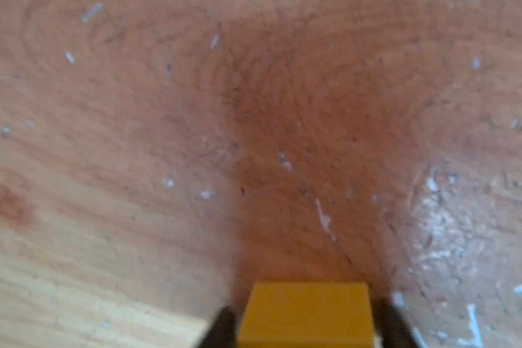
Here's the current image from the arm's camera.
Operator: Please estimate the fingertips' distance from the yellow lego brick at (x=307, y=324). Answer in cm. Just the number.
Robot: 1.7
